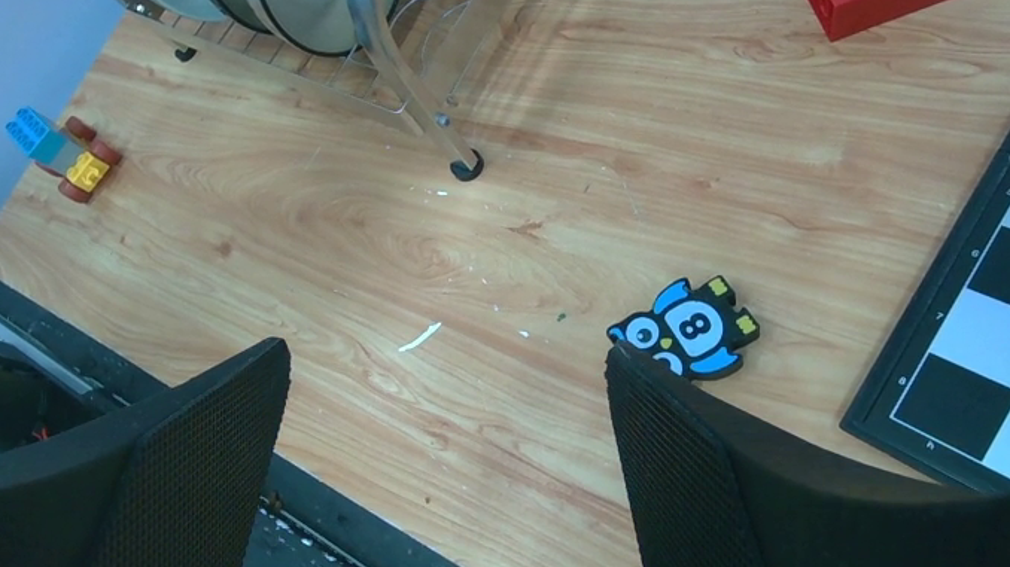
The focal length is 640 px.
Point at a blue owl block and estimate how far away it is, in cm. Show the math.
Position in the image: (693, 328)
Edge pixels: (658, 295), (717, 377)
Apparent size = sqrt((717 - 658)^2 + (377 - 295)^2) = 101 px
True size ≈ 5.3 cm
Distance from the camera = focal length * true size / apparent size = 640 * 5.3 / 101 = 33.6 cm
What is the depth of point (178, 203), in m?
0.573
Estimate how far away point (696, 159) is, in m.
0.392
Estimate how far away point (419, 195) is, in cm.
46.7
